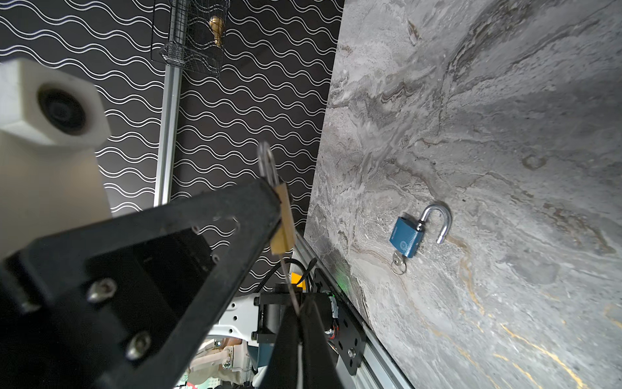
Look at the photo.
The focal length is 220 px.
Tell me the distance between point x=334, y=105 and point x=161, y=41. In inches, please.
16.8 inches
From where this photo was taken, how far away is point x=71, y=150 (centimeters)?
9.7 centimeters
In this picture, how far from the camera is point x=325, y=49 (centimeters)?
63.4 centimeters
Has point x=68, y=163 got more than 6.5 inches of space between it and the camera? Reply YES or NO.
NO
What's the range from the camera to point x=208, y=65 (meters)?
0.534 meters
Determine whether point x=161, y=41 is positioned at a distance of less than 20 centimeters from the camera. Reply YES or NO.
NO
